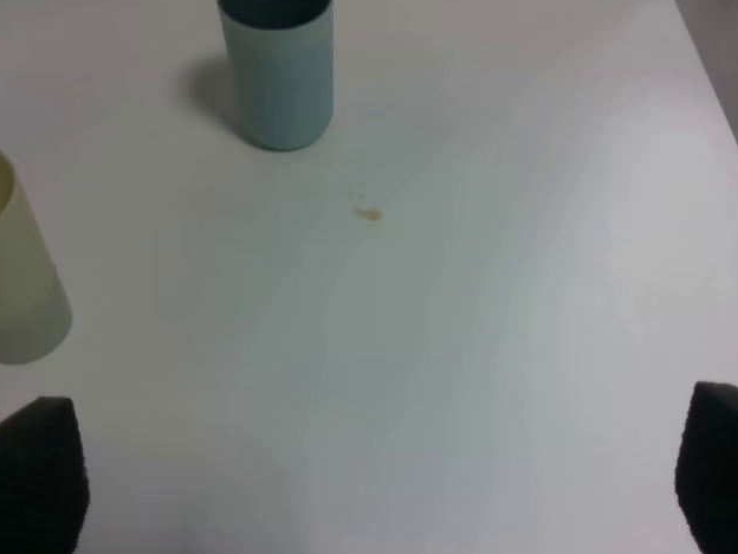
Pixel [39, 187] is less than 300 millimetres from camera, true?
no
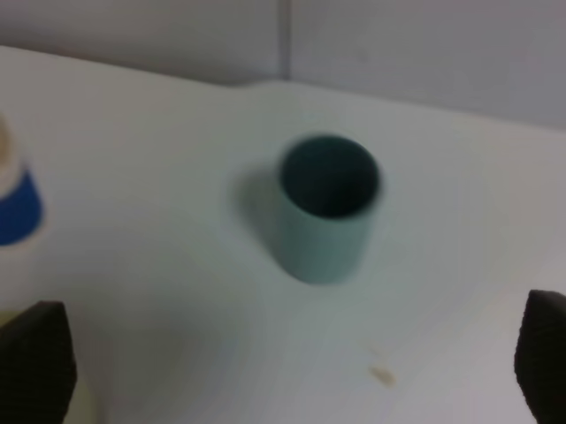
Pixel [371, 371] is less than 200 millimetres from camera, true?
no
